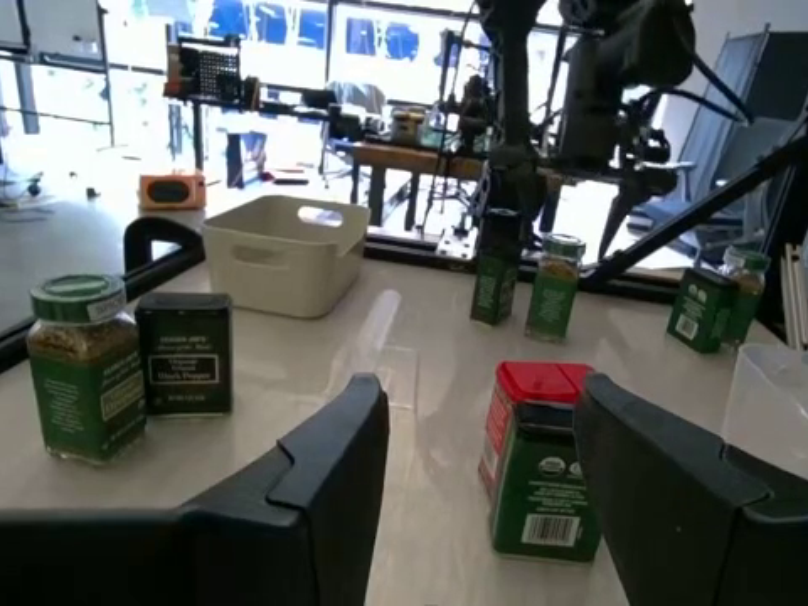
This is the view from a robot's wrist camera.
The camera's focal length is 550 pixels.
Operator: If the gripper was sweeping rightward in the camera view to line up with the green-lidded jar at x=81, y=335 and stopped now, which describes its error, stopped short or overshot?
Robot: overshot
Operator: If this photo were flipped top-to-bottom, which side of the red lid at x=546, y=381 would the green-lidded jar be on: right or left?
Robot: left
Operator: Which side edge, right or left, would the red lid leave the frame through if it took the shortest horizontal path out?
Robot: right
